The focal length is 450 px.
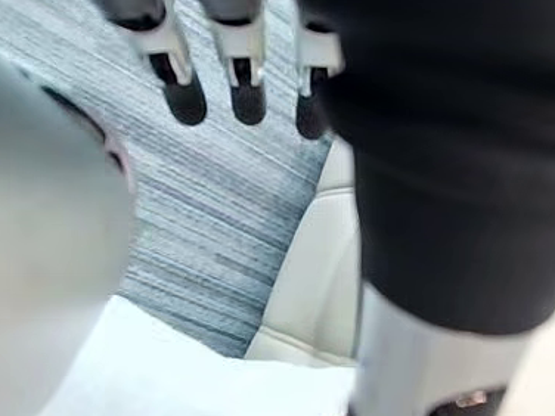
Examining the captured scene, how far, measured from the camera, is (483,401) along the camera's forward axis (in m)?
0.071

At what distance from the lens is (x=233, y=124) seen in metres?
0.617

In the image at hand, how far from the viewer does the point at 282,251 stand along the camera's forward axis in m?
0.638

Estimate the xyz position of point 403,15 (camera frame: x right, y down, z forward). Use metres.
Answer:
(0.014, -0.021, 0.048)

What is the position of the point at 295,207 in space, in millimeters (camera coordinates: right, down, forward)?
(27, -1, 649)

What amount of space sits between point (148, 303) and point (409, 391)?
1.736ft

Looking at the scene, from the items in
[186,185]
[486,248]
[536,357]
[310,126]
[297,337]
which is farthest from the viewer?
[186,185]

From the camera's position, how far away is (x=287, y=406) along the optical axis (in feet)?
1.019

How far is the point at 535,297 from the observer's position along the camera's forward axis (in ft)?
0.193

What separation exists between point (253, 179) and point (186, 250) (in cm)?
13.4

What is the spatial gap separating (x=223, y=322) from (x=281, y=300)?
4.08 inches

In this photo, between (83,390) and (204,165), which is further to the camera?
(204,165)

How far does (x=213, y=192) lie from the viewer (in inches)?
23.74

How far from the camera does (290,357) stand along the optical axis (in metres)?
0.450

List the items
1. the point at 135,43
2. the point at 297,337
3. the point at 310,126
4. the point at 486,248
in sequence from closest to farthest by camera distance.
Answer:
the point at 486,248 < the point at 135,43 < the point at 310,126 < the point at 297,337

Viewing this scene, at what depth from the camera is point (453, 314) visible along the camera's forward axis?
60mm

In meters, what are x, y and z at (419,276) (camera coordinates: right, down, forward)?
(0.020, 0.010, 0.060)

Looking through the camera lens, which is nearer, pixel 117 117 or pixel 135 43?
pixel 135 43

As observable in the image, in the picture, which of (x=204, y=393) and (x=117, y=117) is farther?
(x=117, y=117)

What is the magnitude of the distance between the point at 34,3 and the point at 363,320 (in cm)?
60.5

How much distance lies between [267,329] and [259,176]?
0.217 meters

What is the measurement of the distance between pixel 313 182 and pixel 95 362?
1.299 ft

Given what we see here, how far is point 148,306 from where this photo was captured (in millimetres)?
558
